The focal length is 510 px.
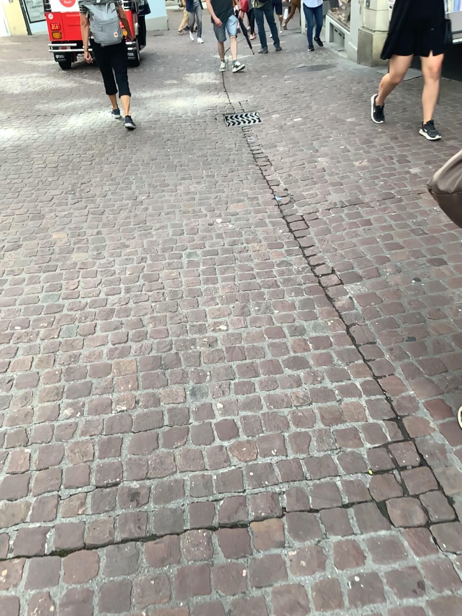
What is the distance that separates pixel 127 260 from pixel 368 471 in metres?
1.87

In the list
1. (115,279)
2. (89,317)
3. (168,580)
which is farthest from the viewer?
(115,279)

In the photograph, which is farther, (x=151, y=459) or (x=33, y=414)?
(x=33, y=414)

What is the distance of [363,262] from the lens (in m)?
2.79

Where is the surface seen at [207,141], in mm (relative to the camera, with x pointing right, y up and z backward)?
(-222, 1538, -4922)

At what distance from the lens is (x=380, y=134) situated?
4.57m

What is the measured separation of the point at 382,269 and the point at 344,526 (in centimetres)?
152

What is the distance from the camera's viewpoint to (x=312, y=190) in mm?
3674

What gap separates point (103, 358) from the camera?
2.25 metres

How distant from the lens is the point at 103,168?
438 cm

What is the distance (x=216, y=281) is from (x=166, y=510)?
1.38 meters

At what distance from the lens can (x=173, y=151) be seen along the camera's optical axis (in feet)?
15.5

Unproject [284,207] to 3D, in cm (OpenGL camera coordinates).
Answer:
(37, 65, -350)

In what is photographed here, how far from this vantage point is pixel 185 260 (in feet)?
9.73

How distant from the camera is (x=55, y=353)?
229 centimetres

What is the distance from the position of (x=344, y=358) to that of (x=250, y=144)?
3118 millimetres

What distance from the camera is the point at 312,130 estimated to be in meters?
4.94

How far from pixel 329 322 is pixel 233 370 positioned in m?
0.55

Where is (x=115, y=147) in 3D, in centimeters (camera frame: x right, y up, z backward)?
(-110, 149, -491)

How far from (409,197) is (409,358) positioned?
1623mm

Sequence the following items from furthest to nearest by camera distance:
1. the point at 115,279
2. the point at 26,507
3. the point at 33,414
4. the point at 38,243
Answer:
1. the point at 38,243
2. the point at 115,279
3. the point at 33,414
4. the point at 26,507

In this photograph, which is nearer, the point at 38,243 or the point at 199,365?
the point at 199,365

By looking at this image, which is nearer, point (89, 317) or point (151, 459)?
point (151, 459)
